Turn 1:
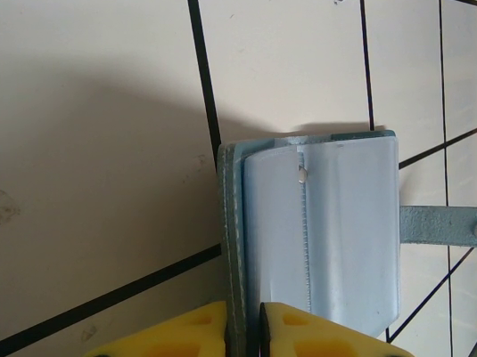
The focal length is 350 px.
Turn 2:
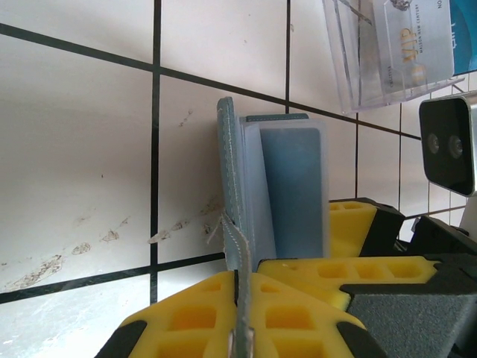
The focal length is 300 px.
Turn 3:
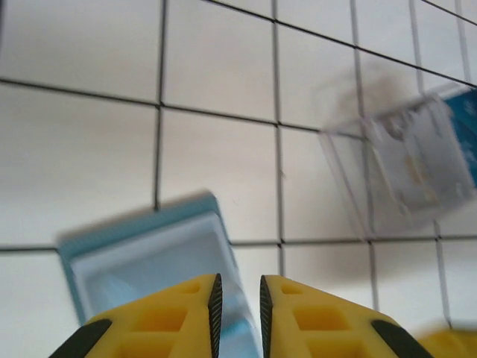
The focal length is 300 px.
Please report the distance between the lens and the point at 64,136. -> 18.6 centimetres.
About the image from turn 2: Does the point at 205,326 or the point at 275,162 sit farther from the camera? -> The point at 275,162.
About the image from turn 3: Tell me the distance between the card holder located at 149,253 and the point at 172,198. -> 4.0 centimetres.
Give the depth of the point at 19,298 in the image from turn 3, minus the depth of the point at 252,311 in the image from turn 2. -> 9.8 centimetres.
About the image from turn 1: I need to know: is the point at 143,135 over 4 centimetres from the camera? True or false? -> True.
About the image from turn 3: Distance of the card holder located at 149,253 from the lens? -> 19.6 centimetres.
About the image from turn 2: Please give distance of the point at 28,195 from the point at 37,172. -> 1.0 centimetres.
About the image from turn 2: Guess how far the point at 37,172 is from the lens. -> 11.6 centimetres.
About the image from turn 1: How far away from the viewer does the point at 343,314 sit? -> 13.9 centimetres.
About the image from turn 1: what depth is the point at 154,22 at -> 10.0 centimetres.
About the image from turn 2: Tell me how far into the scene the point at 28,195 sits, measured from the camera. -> 11.4 centimetres.
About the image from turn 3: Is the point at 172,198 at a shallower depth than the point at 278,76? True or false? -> True.
